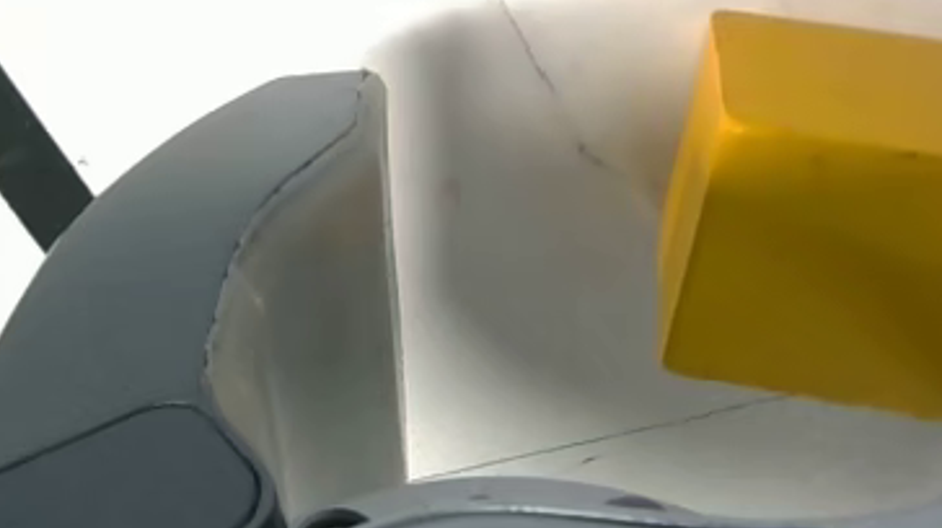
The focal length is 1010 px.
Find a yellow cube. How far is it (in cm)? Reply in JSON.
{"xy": [857, 210], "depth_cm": 12.4}
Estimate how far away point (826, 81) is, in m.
0.135
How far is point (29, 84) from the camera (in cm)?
19.3
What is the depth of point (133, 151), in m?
0.195
